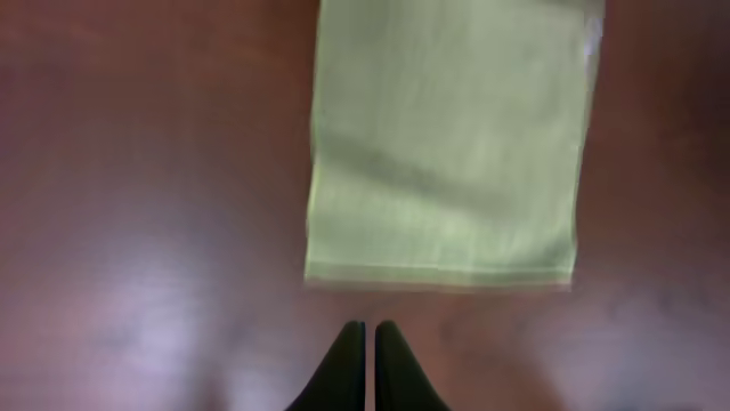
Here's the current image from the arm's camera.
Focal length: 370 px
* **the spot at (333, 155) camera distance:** 330 mm
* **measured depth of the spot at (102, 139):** 274 mm
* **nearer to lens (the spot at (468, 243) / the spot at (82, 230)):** the spot at (82, 230)
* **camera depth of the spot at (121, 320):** 290 mm
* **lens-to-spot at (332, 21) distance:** 318 mm
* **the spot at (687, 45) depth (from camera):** 457 mm
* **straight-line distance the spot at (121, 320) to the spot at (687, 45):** 681 mm
